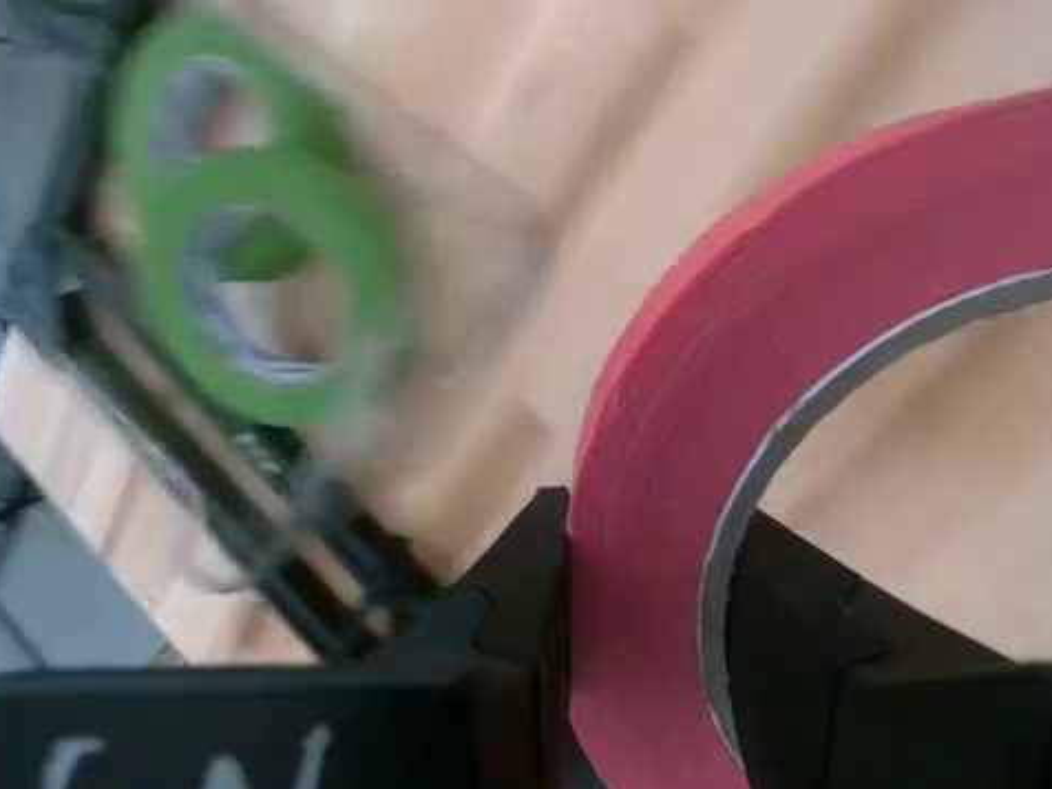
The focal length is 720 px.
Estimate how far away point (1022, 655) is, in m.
0.25
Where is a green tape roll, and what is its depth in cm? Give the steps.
Location: (235, 184)
Edge pixels: (265, 151), (276, 423)
Span in pixels = √((276 - 265)² + (423 - 151)²) = 272 px
True span ≈ 11.8 cm
Depth = focal length · true span / span in pixels = 720 · 11.8 / 272 = 31.2 cm
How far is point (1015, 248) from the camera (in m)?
0.07
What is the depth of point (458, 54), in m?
0.29
